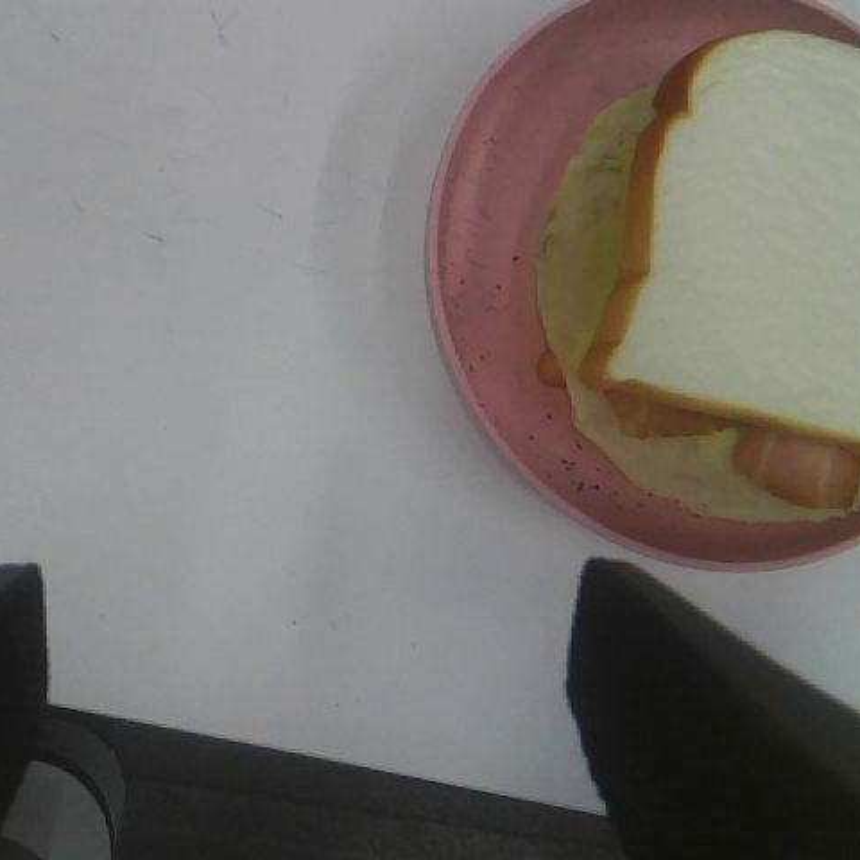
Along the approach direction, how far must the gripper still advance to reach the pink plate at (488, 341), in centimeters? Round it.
20 cm or so.
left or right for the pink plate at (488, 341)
From what I can see, right.
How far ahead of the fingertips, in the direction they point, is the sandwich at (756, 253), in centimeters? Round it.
Approx. 18 cm.
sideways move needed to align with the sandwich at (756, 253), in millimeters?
About 147 mm right, I think.
